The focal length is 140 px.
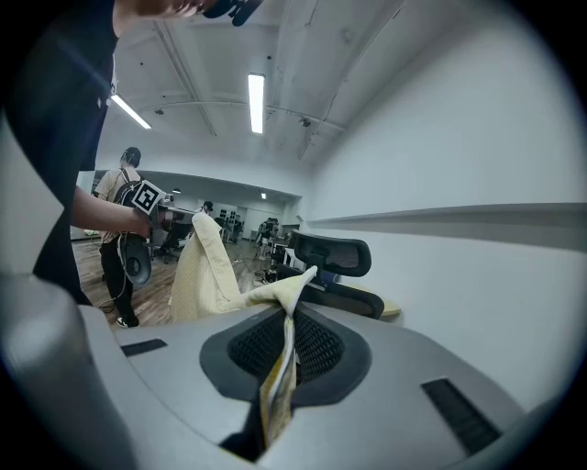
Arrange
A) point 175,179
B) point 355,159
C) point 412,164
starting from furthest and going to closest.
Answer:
point 175,179 → point 355,159 → point 412,164

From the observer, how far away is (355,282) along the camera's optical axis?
5.100 ft

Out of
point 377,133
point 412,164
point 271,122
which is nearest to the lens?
point 412,164

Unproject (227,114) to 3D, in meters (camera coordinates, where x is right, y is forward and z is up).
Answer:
(-1.394, 2.185, 2.515)

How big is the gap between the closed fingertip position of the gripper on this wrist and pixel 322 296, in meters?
0.451

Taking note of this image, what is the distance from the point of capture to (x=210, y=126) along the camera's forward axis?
8.296 feet

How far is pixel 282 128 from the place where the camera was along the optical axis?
2.466 meters

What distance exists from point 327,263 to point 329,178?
225.2 centimetres

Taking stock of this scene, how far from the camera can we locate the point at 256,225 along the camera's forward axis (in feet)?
17.692

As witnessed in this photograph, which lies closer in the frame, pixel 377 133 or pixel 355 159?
pixel 377 133

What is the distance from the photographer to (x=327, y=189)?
2432 millimetres

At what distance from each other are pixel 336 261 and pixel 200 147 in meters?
4.434

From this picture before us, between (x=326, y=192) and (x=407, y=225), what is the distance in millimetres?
1700

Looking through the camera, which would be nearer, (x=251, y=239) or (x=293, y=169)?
(x=293, y=169)

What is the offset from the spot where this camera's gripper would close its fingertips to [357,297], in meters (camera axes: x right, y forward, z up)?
(0.239, 0.352, -0.177)

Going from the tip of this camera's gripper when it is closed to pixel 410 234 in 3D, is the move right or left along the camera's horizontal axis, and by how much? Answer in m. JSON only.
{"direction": "right", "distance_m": 0.933}

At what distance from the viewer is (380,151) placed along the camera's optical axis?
1.163 metres

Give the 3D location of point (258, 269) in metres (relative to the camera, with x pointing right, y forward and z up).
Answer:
(-1.004, 3.771, -0.964)

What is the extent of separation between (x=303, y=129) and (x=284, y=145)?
0.844 meters

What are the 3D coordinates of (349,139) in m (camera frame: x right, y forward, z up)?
(0.840, 1.771, 1.430)

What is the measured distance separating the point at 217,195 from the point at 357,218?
17.800 ft

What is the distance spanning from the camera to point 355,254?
47.7 centimetres

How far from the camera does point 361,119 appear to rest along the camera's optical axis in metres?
1.463

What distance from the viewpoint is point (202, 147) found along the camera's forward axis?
9.847ft

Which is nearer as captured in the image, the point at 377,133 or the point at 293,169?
the point at 377,133

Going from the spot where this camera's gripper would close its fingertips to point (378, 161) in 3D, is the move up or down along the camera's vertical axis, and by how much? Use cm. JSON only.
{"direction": "up", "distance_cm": 80.8}

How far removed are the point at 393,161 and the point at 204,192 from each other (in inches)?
248.87
